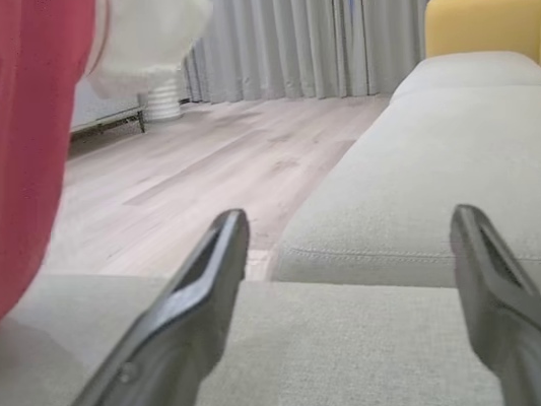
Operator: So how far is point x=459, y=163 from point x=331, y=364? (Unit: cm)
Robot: 49.9 cm
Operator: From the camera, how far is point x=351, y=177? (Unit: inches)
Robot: 30.8 in
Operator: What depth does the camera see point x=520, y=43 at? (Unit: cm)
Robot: 238.0 cm
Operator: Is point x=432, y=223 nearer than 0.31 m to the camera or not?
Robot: nope
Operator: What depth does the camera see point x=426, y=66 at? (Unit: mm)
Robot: 2151 mm
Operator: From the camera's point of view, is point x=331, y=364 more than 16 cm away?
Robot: yep
